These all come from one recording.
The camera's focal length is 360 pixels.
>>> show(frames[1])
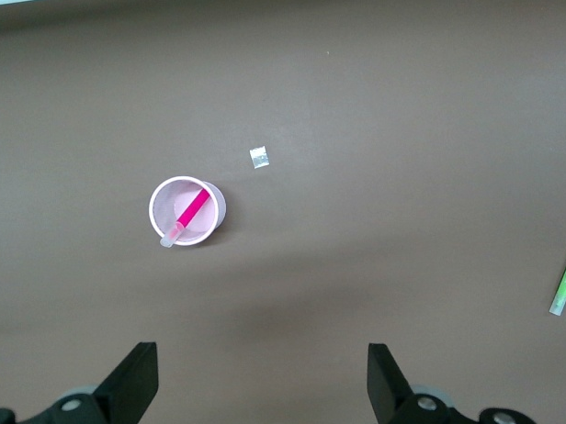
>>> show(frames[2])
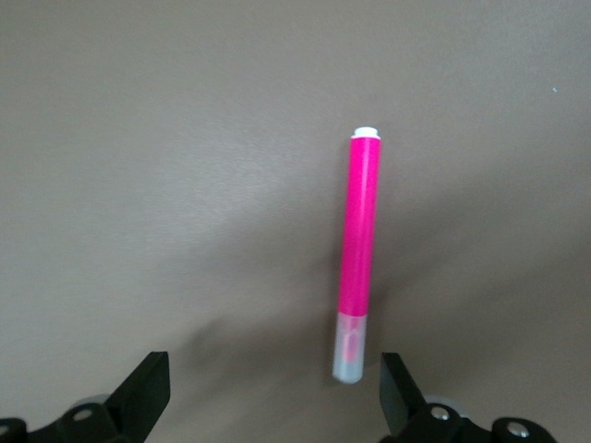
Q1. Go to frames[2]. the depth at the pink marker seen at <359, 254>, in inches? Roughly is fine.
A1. The depth is 7 in.

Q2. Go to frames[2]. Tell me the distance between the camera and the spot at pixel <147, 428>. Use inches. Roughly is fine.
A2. I'd say 5 in.

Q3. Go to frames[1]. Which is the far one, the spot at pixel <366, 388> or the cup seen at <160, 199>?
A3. My answer is the spot at pixel <366, 388>.

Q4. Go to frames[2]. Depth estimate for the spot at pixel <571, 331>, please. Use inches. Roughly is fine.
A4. The camera is 8 in from the spot at pixel <571, 331>.

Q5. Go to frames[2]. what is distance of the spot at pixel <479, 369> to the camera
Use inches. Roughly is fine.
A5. Looks like 8 in.

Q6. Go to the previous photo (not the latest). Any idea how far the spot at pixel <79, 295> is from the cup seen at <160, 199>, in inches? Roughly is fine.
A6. Close to 9 in.

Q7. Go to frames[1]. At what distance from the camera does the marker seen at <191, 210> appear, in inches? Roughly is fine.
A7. Its depth is about 20 in.

